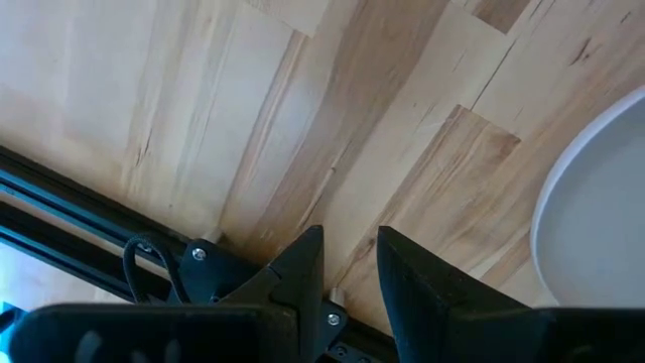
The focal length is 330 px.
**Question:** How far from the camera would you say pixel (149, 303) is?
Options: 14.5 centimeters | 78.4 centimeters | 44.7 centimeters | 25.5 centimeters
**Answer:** 25.5 centimeters

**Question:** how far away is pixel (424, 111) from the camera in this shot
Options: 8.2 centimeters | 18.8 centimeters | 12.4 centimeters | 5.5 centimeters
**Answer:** 18.8 centimeters

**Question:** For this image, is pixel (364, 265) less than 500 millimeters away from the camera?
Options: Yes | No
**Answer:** Yes

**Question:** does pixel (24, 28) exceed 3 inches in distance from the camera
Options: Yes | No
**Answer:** Yes

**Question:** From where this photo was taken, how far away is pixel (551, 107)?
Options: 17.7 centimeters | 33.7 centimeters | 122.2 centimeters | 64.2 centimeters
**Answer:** 17.7 centimeters

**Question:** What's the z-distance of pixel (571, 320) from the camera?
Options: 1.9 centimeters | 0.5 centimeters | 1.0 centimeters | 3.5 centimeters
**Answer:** 3.5 centimeters

